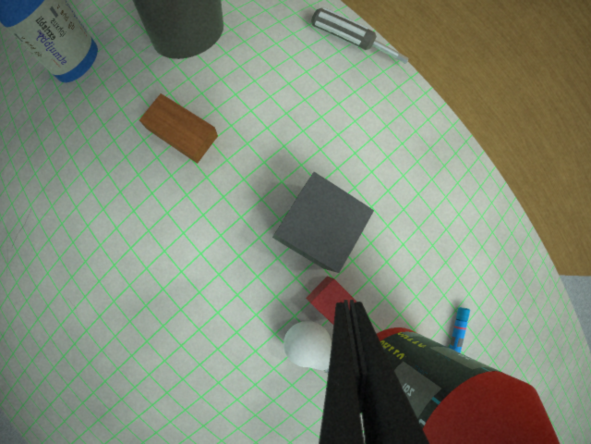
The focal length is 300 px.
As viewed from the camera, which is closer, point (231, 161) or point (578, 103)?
point (231, 161)

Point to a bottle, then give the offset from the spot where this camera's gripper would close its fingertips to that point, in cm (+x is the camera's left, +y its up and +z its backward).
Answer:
(464, 395), offset (-5.5, -4.2, -0.5)

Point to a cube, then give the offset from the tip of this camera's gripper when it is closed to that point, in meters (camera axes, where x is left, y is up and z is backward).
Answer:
(323, 224), offset (0.001, 0.031, -0.077)

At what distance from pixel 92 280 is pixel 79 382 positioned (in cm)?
9.0

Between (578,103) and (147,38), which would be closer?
(147,38)

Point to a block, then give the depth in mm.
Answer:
(179,128), 193 mm

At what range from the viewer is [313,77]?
0.743 ft

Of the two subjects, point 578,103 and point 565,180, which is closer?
point 578,103

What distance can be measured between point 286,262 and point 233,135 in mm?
100

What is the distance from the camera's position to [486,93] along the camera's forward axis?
51.2 centimetres

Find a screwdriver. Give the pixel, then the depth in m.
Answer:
(351, 31), 0.217 m

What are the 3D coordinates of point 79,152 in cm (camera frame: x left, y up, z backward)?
(17.5, 5.6, -19.9)

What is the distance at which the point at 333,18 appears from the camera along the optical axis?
213 millimetres

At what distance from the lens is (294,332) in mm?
184

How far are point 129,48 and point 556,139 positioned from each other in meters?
0.695

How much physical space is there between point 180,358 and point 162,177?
13.2 cm

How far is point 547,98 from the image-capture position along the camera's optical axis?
1.281ft

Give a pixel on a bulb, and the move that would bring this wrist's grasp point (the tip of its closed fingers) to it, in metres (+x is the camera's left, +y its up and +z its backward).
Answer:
[308,345], offset (0.009, -0.044, -0.080)

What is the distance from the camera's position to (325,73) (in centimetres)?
22.8

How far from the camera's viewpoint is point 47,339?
0.181m

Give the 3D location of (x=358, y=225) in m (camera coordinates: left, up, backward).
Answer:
(-0.037, -0.002, -0.175)

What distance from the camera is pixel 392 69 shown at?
23.6 centimetres
